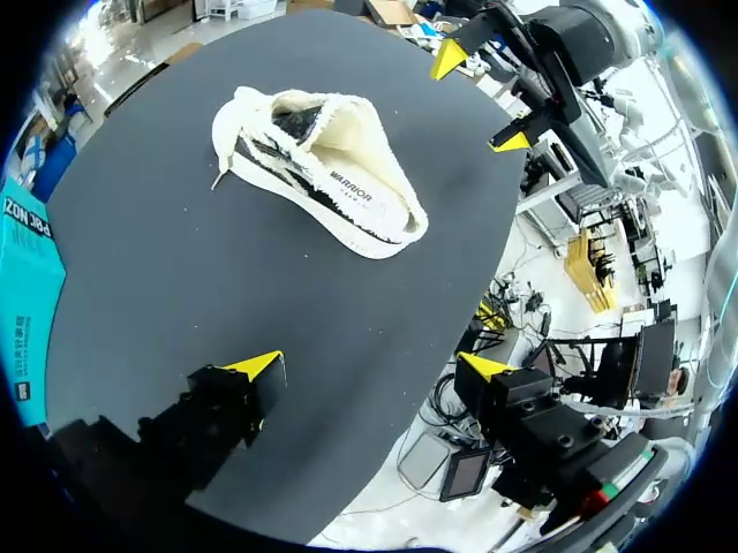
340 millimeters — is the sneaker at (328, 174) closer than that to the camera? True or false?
True
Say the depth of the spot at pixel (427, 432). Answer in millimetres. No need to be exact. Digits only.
853
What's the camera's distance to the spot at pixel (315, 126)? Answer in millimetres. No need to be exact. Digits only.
142
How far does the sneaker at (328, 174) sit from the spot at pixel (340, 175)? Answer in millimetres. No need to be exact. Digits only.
90
